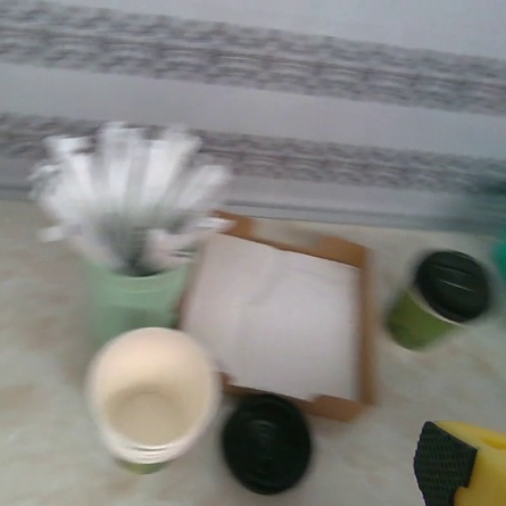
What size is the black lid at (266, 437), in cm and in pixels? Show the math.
True size ~ 8.9 cm
Edges: (266, 395), (266, 494)
Apparent size = 494 - 395 = 99 px
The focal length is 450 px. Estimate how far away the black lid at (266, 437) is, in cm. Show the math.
Distance = focal length * true size / apparent size = 450 * 8.9 / 99 = 40.5 cm
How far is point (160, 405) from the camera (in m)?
0.410
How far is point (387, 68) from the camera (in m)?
0.508
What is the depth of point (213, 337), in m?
0.494
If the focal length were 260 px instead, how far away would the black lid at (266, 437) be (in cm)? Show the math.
Distance = focal length * true size / apparent size = 260 * 8.9 / 99 = 23.4 cm
